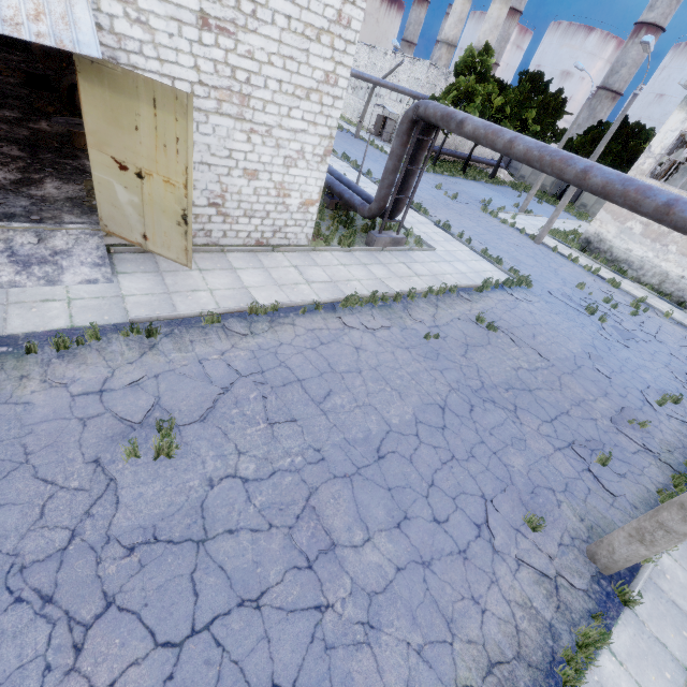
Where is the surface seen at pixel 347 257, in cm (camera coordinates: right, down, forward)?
(14, -332, 1320)

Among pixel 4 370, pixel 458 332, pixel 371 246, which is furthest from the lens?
pixel 371 246

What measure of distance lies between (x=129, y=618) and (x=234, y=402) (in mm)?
3382

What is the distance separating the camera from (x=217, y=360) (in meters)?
7.36

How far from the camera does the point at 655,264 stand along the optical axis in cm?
2188

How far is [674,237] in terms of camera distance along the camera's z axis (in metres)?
21.0

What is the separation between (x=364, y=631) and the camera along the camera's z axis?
4.54 meters

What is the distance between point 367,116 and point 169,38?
134 ft

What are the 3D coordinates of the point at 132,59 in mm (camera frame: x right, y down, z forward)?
(-4543, -6115, 7398)

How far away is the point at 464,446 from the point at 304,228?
29.8 feet

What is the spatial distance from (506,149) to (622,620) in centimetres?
1057

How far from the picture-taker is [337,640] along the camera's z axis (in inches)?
173

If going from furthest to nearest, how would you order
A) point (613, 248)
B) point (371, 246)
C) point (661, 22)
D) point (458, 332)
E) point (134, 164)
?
point (661, 22) > point (613, 248) > point (371, 246) > point (458, 332) > point (134, 164)

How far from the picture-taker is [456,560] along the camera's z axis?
18.3 feet

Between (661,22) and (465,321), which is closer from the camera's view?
(465,321)

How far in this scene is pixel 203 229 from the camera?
10.6m

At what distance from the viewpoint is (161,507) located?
16.3 feet

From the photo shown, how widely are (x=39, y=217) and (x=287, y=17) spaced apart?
7906mm

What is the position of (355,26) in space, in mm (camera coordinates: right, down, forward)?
(329, -8448, 9148)

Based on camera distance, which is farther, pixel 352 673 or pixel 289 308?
pixel 289 308

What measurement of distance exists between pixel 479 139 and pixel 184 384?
10331 mm

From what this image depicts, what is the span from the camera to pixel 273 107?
9398 mm

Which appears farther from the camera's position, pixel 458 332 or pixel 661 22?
pixel 661 22
